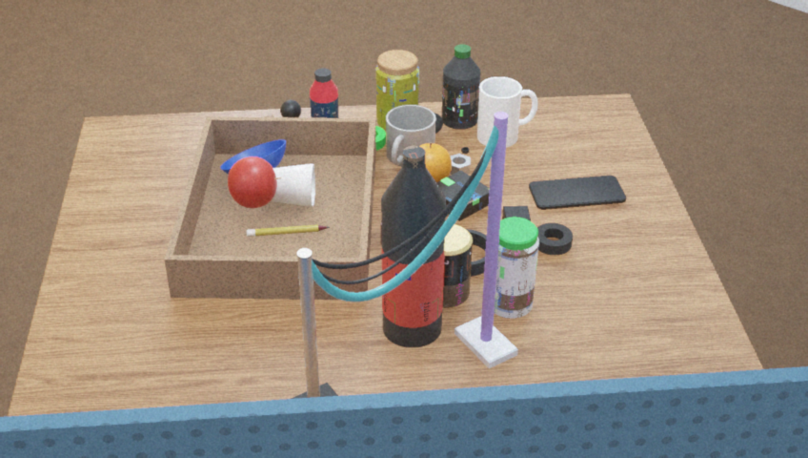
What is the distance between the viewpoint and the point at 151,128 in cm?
207.2

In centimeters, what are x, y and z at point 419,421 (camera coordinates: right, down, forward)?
(1.6, 19.6, 113.1)

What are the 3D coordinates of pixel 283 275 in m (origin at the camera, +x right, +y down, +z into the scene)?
(-0.181, 0.069, 1.663)

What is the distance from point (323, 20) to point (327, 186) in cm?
200.6

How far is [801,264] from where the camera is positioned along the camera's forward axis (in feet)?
9.122

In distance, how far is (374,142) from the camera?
76.29 inches

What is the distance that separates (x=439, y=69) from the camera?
139.89 inches

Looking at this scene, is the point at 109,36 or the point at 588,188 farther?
the point at 109,36

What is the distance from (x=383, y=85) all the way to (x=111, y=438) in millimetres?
1047

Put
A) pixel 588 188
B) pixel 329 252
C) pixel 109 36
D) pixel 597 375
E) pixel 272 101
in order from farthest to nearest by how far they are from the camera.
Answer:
pixel 109 36 > pixel 272 101 > pixel 588 188 > pixel 329 252 > pixel 597 375

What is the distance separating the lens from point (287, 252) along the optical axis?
1.777m

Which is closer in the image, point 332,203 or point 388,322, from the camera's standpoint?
point 388,322

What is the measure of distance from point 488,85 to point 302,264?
81.7 cm

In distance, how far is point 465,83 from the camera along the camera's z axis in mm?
2014

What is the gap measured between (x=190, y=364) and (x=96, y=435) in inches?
18.81

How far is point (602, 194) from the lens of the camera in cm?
189.8

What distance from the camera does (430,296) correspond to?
61.32 inches
